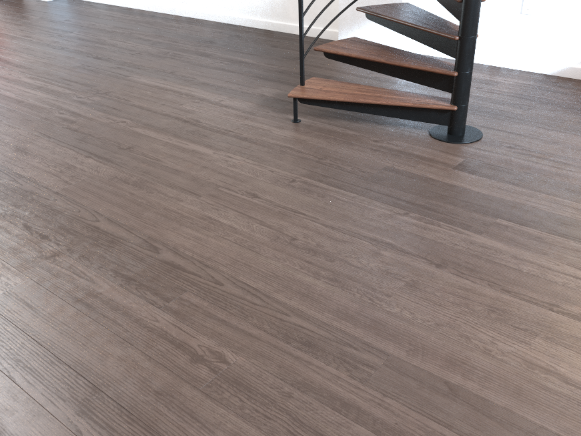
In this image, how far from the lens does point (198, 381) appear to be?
70.1 inches

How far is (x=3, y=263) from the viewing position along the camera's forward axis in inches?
93.8

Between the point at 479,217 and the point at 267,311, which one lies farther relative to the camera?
the point at 479,217

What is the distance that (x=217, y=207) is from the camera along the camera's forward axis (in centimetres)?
274

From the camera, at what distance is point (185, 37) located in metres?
5.73

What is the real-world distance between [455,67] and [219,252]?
5.67 feet

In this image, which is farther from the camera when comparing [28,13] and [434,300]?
[28,13]

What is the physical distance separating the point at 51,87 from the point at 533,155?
339 centimetres

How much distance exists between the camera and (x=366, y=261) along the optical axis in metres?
2.31

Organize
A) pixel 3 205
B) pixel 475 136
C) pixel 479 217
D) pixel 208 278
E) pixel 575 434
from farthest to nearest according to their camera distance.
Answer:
pixel 475 136 → pixel 3 205 → pixel 479 217 → pixel 208 278 → pixel 575 434

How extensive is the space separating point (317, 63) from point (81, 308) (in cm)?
328

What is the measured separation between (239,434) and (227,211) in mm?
1270

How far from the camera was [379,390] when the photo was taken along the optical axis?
1721 mm

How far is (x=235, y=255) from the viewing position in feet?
7.81

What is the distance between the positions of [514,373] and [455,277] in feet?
1.66

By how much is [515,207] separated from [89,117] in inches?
105

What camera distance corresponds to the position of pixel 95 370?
184 cm

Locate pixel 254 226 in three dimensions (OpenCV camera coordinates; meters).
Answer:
(-0.16, 0.04, 2.58)

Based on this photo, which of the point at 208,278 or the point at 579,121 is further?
the point at 579,121

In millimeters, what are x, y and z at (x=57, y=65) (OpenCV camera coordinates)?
(-1945, -1272, 4989)

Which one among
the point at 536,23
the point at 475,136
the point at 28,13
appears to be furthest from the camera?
the point at 28,13

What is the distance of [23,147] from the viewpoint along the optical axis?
3444 mm

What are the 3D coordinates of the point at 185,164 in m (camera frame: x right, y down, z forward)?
(-0.56, -0.28, 3.17)
